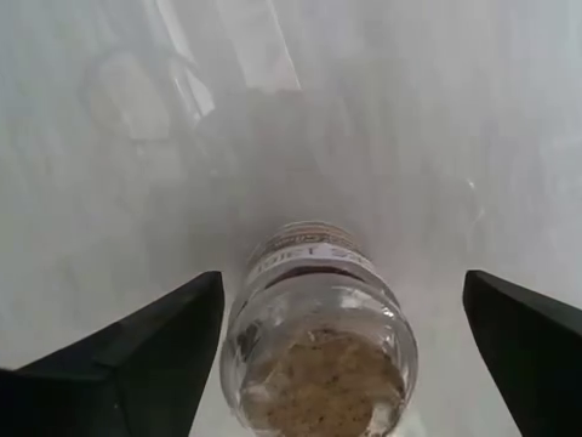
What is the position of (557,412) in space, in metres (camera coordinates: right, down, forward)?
(0.049, 0.036, 0.070)

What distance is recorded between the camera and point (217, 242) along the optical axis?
13.2 centimetres

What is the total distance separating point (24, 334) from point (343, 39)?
0.14 meters

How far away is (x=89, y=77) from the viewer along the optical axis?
0.12m

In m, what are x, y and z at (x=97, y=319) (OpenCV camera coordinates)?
(-0.066, 0.035, 0.138)

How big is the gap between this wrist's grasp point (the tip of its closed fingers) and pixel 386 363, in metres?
0.03

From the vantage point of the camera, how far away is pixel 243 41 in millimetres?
120

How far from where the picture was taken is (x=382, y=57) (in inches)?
4.72

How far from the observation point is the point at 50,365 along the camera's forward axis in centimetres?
6.0

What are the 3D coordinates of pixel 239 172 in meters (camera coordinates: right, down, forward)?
(-0.016, -0.015, 0.127)

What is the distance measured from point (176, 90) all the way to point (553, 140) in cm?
12.2

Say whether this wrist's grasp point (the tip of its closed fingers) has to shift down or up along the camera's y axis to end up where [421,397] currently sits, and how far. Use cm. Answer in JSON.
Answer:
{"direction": "down", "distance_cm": 4.7}

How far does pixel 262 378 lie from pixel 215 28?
9.9 cm

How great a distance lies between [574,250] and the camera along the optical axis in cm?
13.1

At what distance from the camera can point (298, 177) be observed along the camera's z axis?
12.7cm

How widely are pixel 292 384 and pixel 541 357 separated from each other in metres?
0.05

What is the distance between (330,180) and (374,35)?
46 millimetres

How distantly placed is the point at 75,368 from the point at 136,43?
0.319 ft

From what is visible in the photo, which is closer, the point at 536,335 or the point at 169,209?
the point at 536,335

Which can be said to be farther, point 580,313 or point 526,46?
point 526,46

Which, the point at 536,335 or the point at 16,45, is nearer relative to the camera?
the point at 536,335

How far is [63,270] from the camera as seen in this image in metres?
0.13

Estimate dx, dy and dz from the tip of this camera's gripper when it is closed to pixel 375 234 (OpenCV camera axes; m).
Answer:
(0.013, -0.013, 0.022)

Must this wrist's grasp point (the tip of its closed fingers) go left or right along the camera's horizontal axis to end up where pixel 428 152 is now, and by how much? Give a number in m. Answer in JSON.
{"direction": "right", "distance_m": 0.029}

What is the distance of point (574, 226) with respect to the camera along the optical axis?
0.13 m
